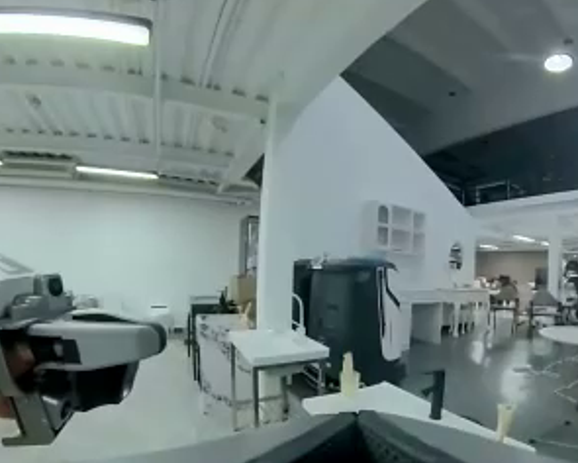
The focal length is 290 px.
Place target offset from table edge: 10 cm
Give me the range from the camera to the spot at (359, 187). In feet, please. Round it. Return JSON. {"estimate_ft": 13}
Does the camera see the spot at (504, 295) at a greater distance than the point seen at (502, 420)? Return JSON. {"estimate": true}
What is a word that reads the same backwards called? It is called a palindrome.
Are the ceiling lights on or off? Switched on
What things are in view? Tables, chairs, wall shelf, ceiling lights, white pillar, gripper
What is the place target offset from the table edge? The place target offset from the table edge is 10 cm.
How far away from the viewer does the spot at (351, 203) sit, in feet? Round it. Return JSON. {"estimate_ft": 12}
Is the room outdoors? No, it is an indoor space.
